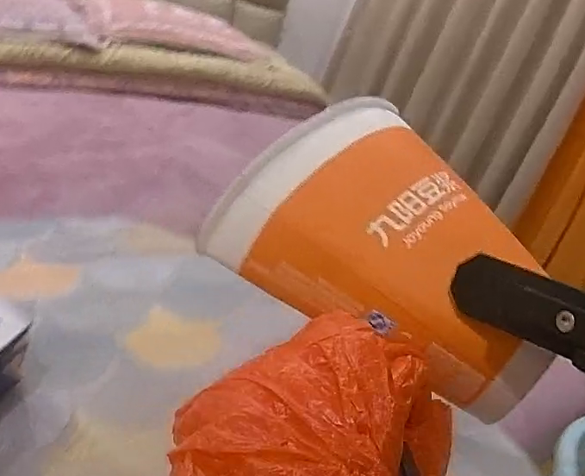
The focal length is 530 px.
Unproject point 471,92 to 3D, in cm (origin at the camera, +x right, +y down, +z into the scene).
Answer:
(74.5, -63.7, 211.1)

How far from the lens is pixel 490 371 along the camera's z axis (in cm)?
15.4

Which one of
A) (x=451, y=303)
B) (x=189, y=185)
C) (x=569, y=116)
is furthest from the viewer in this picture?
(x=569, y=116)

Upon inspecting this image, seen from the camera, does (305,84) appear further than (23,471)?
Yes

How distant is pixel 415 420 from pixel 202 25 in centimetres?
182.5

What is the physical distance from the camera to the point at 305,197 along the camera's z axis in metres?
0.176

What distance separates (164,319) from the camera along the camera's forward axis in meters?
0.304

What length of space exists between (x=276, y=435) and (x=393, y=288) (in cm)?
7.7

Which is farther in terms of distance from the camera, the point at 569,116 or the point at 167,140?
the point at 569,116

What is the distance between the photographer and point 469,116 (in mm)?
2118

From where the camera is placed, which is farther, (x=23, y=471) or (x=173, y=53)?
(x=173, y=53)

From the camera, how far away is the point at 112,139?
1110 millimetres

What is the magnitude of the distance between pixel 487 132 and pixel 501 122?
3.04 inches

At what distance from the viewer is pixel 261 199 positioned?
0.179 m

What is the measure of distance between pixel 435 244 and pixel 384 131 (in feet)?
0.162

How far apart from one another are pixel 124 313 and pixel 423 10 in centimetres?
238.9

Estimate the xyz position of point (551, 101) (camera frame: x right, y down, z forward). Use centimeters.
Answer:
(98.6, -56.5, 184.2)

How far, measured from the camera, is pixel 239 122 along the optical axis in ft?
5.166

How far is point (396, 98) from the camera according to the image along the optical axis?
2411 mm

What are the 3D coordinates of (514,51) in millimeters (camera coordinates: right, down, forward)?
(881, -790, 1937)

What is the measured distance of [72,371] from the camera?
244mm

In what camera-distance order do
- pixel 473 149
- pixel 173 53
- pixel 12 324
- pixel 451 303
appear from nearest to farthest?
pixel 451 303
pixel 12 324
pixel 173 53
pixel 473 149

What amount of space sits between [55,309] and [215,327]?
0.097 meters
